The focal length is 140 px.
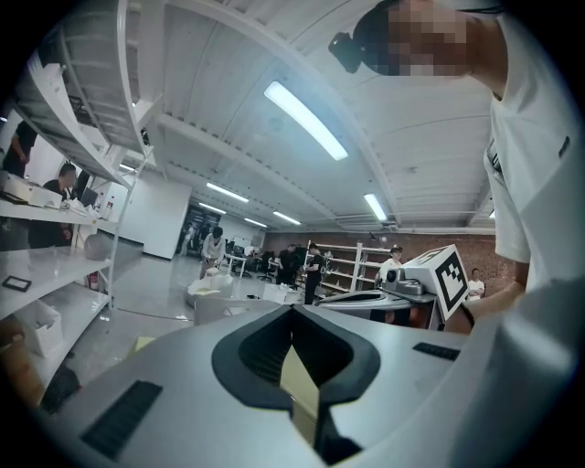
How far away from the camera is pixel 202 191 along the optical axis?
4729 millimetres

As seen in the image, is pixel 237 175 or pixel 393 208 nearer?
pixel 393 208

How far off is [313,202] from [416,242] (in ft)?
10.67

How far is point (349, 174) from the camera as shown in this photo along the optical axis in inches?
97.72

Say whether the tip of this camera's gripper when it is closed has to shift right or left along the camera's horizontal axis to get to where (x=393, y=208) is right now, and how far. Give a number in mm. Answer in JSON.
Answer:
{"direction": "right", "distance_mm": 2434}

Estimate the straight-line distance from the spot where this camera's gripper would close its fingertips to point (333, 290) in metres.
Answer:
4.87

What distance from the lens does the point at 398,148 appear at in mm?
1520

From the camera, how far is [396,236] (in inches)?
145.22

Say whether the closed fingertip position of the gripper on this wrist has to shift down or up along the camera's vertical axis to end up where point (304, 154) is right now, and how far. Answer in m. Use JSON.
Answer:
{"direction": "up", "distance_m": 1.539}

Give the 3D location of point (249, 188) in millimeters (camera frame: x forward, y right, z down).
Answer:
(4107, -1299, -1496)

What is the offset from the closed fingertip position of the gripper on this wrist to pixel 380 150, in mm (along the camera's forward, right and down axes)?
(1578, 1343, -1362)

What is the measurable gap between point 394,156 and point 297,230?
14.470 ft

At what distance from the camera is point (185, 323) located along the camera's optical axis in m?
1.40

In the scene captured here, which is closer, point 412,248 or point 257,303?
point 257,303

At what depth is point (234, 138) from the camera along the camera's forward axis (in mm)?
2127

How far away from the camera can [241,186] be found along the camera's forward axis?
402.7 cm

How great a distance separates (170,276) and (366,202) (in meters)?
5.37

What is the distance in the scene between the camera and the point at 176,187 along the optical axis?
166.45 inches

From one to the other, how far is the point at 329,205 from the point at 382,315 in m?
4.22

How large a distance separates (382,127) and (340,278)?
408.6 cm

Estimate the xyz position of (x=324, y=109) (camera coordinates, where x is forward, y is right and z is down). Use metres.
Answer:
(1.344, 0.417, -1.593)

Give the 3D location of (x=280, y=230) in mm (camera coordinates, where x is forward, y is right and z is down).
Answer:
(5927, -491, -243)

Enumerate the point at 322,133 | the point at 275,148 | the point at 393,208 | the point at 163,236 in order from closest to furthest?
1. the point at 322,133
2. the point at 275,148
3. the point at 393,208
4. the point at 163,236

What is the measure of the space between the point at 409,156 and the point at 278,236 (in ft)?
16.76

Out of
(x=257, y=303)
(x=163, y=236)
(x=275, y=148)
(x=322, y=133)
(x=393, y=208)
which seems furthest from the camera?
(x=163, y=236)

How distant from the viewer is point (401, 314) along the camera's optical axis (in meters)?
0.11

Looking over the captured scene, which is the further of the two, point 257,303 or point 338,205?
point 338,205
